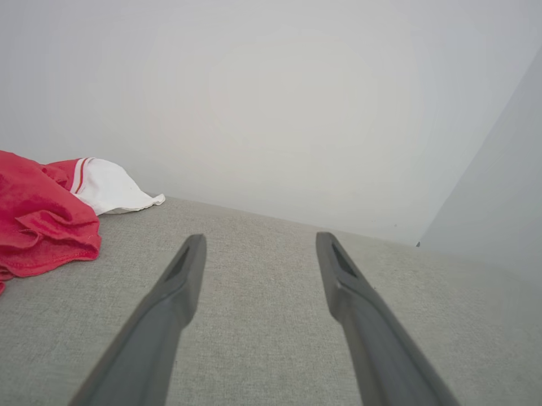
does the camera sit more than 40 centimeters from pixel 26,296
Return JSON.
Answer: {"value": false}
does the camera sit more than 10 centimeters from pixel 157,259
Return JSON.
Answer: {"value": true}
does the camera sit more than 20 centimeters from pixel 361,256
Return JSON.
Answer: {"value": true}
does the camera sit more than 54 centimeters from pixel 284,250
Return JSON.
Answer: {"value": false}
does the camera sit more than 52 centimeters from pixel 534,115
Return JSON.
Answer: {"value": true}
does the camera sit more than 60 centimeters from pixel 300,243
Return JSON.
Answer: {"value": false}
